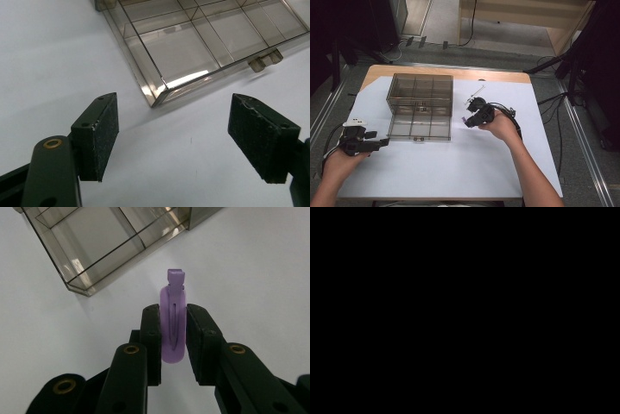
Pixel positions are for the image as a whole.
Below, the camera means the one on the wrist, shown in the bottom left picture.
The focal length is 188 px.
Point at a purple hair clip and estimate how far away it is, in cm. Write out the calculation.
Location: (173, 325)
Opposite edges: (173, 269), (173, 363)
Apparent span = 363 − 269 = 94 px
True span ≈ 4.7 cm
Distance = focal length × true span / apparent span = 188 × 4.7 / 94 = 9.4 cm
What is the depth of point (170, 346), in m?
0.094
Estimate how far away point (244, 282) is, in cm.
15.0
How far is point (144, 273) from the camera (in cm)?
16.0
